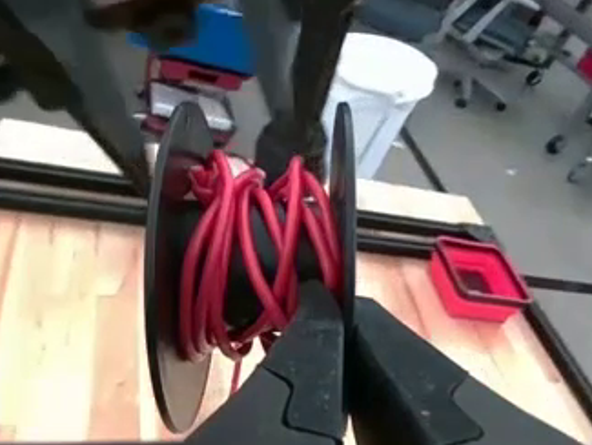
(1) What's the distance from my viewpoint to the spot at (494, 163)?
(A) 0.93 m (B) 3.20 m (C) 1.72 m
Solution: (B)
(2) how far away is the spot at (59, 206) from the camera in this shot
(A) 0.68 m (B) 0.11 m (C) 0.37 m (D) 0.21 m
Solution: (A)
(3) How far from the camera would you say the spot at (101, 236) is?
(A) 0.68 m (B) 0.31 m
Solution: (A)
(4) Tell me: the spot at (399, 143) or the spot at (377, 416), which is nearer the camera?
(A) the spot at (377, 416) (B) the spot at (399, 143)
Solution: (A)
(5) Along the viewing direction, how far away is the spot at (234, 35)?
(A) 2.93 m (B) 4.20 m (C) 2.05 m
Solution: (C)
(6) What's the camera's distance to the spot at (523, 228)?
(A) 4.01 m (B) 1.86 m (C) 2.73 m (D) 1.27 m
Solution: (C)
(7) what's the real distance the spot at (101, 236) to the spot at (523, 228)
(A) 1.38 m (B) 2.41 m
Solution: (B)
